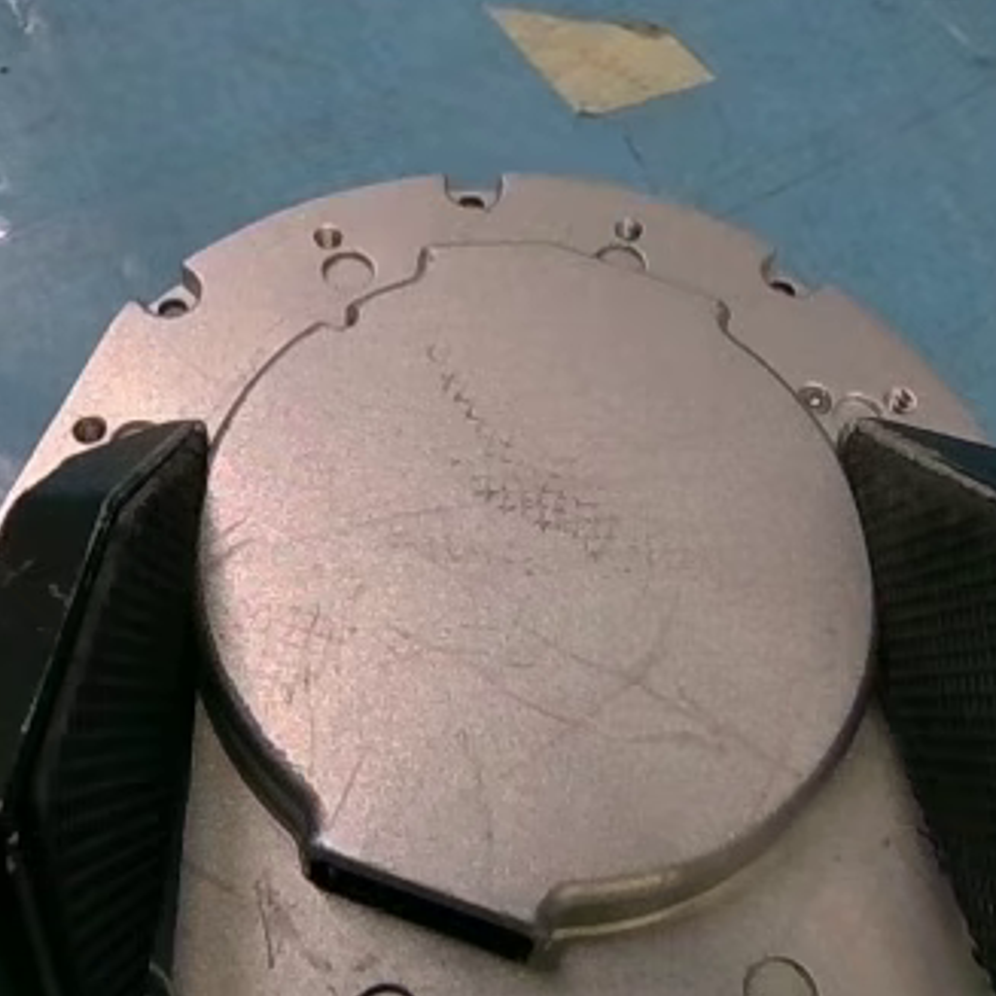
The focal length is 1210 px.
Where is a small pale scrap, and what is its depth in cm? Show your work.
Pixel: (607, 68)
Edges: (529, 59), (711, 78)
Span in pixels = √((711 - 529)² + (78 - 59)²) = 183 px
Actual span ≈ 2.9 cm
Distance = focal length · actual span / span in pixels = 1210 · 2.9 / 183 = 19.2 cm
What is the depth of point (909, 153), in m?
0.182
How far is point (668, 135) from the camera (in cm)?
18.1
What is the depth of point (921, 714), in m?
0.087
